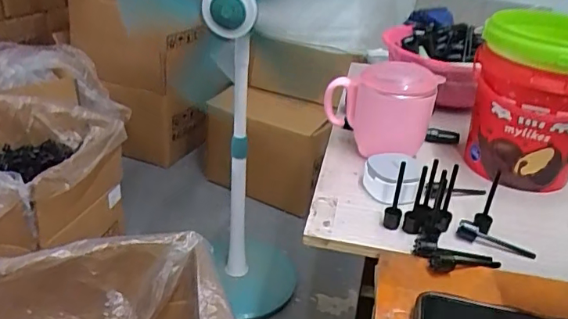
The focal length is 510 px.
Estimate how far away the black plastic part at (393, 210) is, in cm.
43.7
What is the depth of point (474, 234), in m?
0.425
